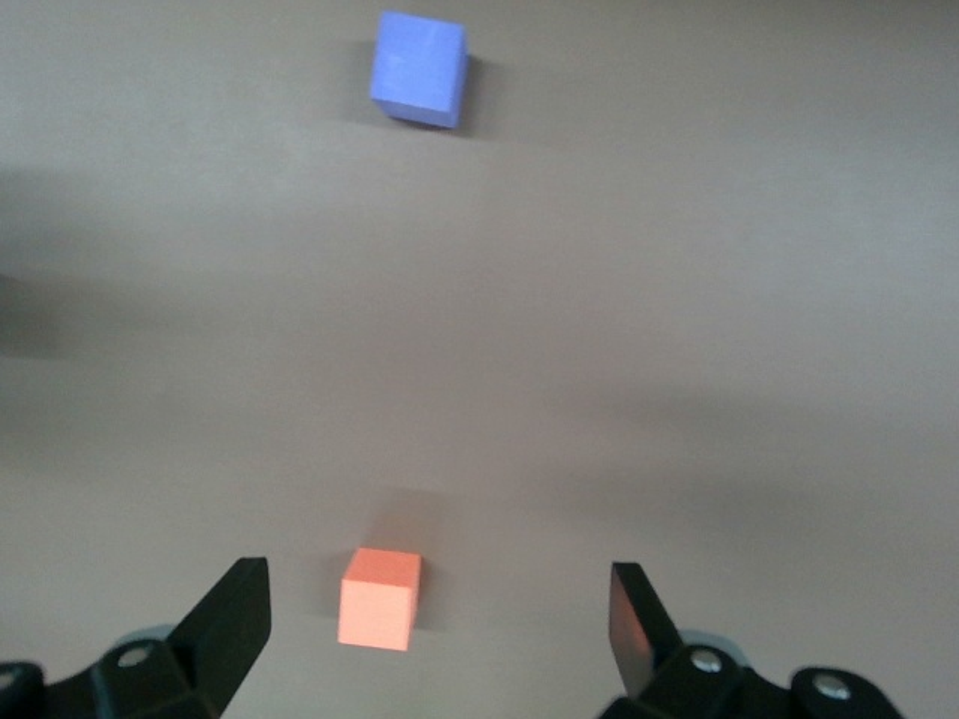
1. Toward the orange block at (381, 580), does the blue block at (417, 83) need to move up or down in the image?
down
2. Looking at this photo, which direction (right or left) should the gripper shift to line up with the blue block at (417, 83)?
left
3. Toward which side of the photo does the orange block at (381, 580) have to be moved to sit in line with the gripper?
right
